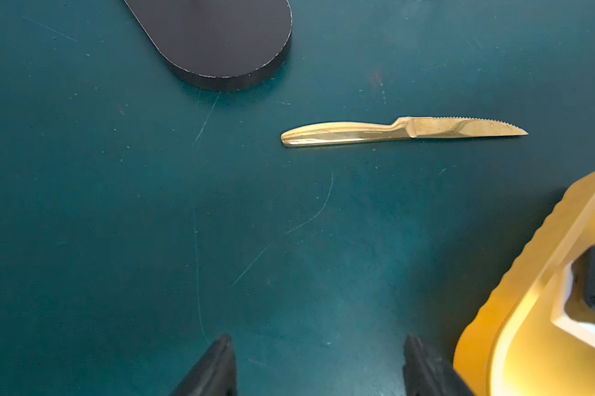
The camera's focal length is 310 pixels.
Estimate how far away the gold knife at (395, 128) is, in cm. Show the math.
Actual size ≈ 20.3 cm
Edge pixels: (281, 135), (509, 123)
Apparent size = sqrt((509 - 281)^2 + (135 - 123)^2) = 228 px
Depth = focal length * actual size / apparent size = 310 * 20.3 / 228 = 27.6 cm
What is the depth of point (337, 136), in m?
0.25
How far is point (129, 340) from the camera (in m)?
0.19
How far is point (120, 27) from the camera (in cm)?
26.6
